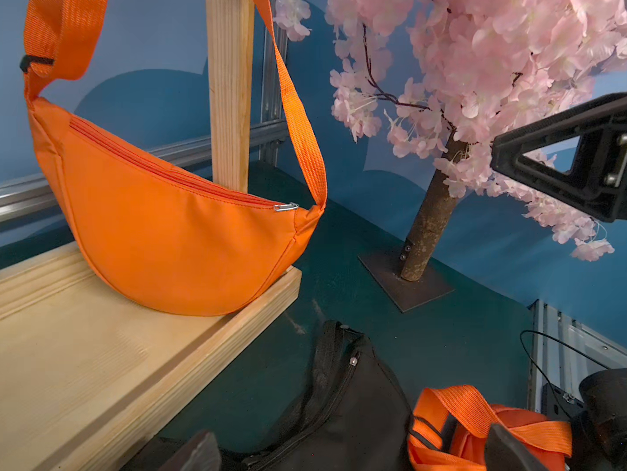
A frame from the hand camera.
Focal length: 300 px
- Say the depth of point 159,34. A rough figure will do.
- 0.52 meters.
- Need depth of point 619,269 from the camera. A rough figure will do.
- 0.47 meters.
- What is the true 3D distance from point 619,269 to point 355,294? A rough figure will do.
- 0.48 meters.
- distance from camera to point 117,66? A rough figure will do.
- 0.49 meters.
